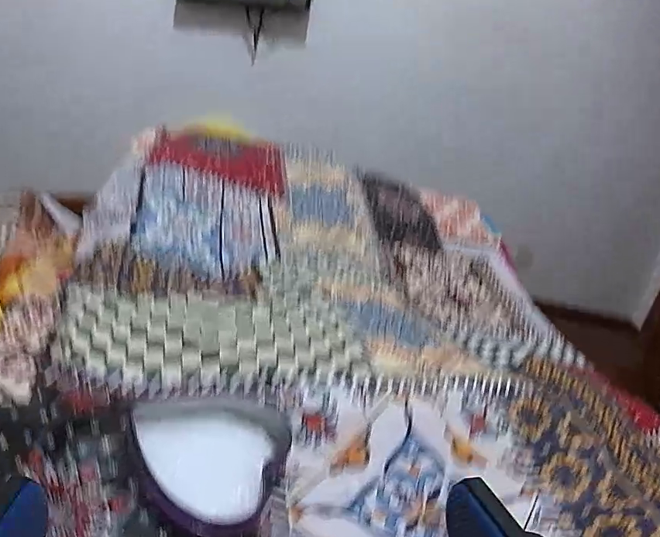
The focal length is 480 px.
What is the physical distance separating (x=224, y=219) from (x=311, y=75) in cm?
95.5

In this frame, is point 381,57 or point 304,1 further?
point 381,57

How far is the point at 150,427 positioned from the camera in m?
0.258

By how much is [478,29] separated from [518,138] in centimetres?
43.0

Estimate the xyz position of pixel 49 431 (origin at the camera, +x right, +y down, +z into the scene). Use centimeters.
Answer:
(-17.2, 9.7, 24.5)

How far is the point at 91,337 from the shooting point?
330 millimetres

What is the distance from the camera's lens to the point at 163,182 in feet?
2.263

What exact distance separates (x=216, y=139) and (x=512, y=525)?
85.2 cm

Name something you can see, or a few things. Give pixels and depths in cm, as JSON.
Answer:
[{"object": "heart-shaped jewelry box", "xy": [211, 465], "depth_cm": 25.0}]

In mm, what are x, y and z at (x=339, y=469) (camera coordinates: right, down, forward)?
(9, 132, 297)

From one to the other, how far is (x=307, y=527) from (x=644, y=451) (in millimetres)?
310

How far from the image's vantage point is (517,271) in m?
1.942

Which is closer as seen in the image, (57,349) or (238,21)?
(57,349)

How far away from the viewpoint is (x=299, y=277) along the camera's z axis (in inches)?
23.61

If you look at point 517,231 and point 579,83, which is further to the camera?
point 517,231

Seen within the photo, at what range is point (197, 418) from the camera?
0.276 metres

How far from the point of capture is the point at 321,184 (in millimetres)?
865

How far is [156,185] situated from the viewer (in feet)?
2.224
